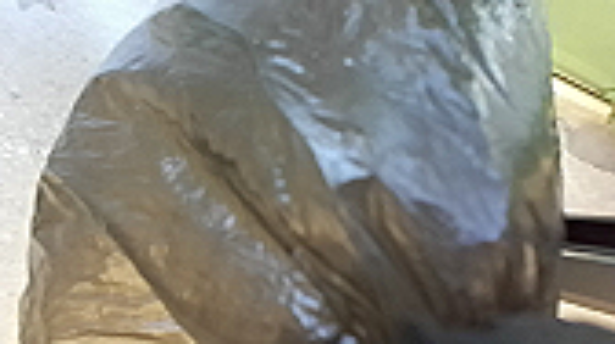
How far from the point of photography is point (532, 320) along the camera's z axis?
0.263 feet

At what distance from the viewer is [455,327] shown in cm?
10.8
